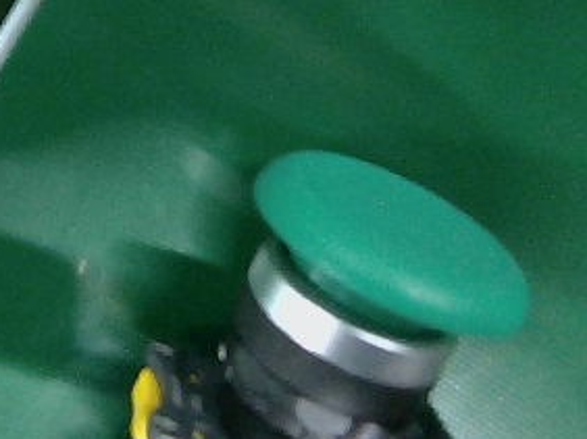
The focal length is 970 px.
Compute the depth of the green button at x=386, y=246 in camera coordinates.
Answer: around 12.5 centimetres
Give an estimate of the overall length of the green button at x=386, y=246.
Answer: around 3.9 centimetres
